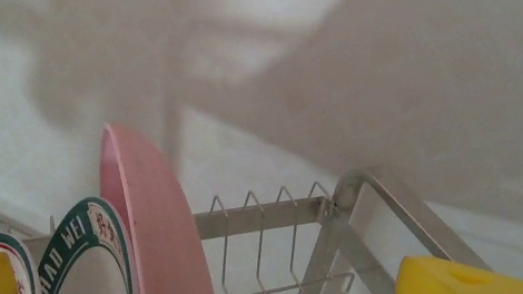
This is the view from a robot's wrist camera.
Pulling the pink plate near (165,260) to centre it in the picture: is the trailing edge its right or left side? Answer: left
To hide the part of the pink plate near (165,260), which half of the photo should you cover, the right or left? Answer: left
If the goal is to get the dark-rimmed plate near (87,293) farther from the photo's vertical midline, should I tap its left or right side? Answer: right
